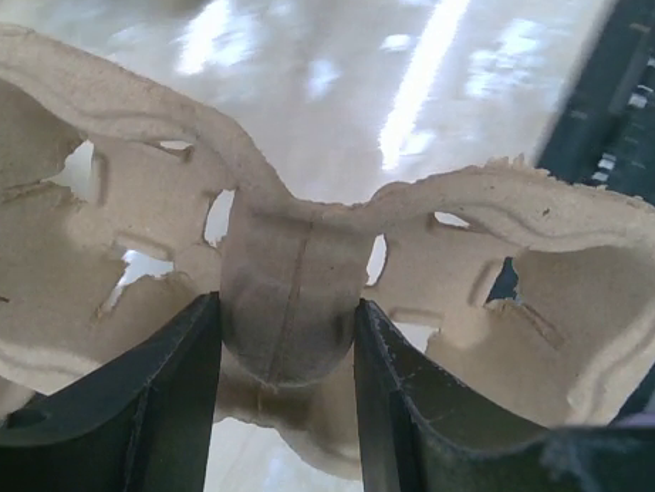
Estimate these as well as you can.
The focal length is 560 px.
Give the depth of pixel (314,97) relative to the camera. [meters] 0.315 m
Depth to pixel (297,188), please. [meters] 0.328 m
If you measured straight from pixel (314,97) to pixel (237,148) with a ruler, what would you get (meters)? 0.204 m
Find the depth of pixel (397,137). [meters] 0.327 m
